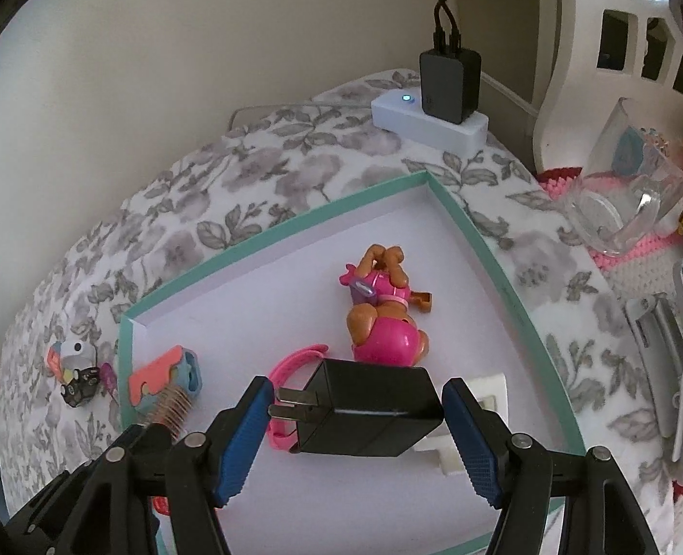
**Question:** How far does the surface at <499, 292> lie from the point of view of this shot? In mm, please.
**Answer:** 160 mm

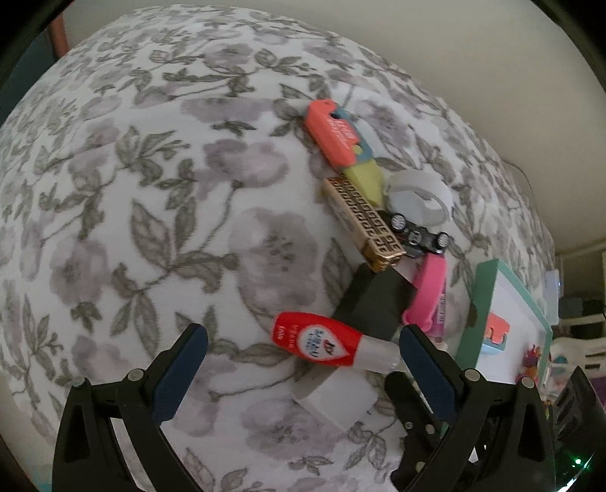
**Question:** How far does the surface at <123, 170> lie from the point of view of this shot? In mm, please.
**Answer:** 138 mm

